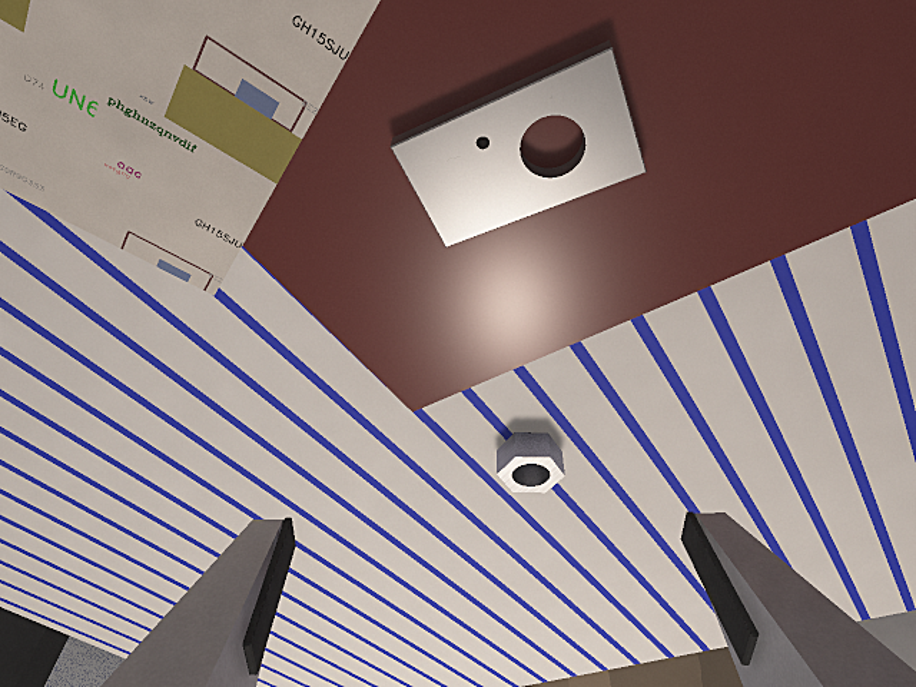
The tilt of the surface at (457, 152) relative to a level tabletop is 0 deg.
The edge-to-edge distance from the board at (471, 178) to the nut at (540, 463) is 12.9 centimeters.
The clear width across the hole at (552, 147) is 2.3 centimeters.
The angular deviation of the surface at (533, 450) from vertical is 2 deg.
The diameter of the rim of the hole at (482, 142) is 0.5 centimeters.
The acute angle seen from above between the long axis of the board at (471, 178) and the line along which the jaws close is 25 deg.
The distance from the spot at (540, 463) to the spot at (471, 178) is 16.4 centimeters.
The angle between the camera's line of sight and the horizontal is 48 deg.
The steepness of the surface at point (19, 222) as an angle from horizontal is 0 deg.
